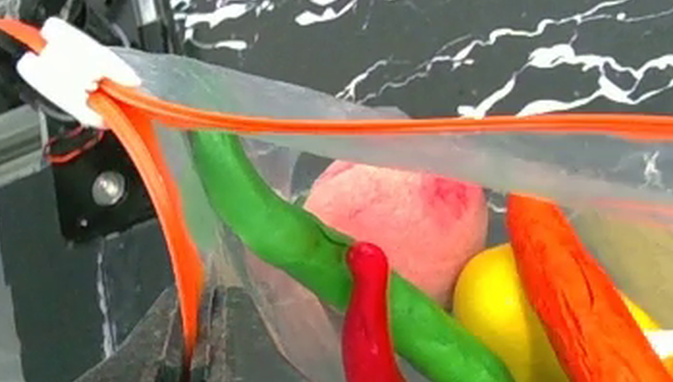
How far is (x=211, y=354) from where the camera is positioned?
0.110 metres

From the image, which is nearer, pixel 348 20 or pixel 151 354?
pixel 151 354

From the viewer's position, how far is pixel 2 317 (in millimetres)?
452

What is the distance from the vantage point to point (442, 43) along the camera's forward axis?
0.445m

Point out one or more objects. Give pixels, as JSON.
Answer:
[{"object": "red chili", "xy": [367, 323]}, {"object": "long green pepper", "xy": [303, 251]}, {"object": "orange-red zipper", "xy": [625, 126]}, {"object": "white slider", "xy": [72, 66]}]

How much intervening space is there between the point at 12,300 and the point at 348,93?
219mm

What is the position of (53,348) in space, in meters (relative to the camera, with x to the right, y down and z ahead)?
(-0.153, 0.085, 0.436)

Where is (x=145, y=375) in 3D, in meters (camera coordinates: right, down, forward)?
(-0.022, 0.022, 0.096)

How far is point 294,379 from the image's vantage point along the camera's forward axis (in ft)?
0.320

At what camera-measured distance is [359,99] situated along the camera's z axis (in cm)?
44.5

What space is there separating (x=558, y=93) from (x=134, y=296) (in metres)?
0.239

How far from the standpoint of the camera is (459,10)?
45.0 cm

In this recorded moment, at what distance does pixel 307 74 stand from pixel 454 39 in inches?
3.12

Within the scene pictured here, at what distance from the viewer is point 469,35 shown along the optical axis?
44.3 centimetres

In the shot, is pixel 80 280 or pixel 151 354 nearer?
pixel 151 354

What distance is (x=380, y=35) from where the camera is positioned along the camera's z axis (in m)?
0.456

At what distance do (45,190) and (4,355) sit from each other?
98 millimetres
